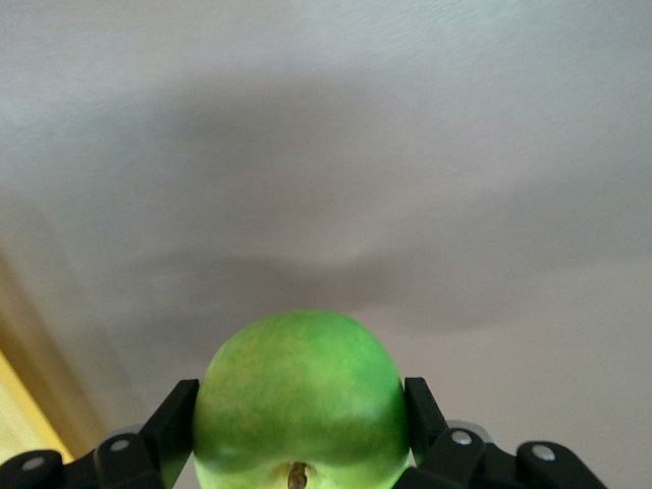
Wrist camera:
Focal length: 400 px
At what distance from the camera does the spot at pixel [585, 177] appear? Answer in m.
Approximately 0.214 meters
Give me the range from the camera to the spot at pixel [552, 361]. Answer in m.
Approximately 0.269 meters
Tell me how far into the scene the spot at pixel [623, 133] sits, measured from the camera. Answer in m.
Approximately 0.204 meters
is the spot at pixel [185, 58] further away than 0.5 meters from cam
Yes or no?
No
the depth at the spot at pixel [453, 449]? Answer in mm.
Approximately 103 millimeters
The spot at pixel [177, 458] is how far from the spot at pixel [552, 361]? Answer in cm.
Approximately 24.8 centimeters
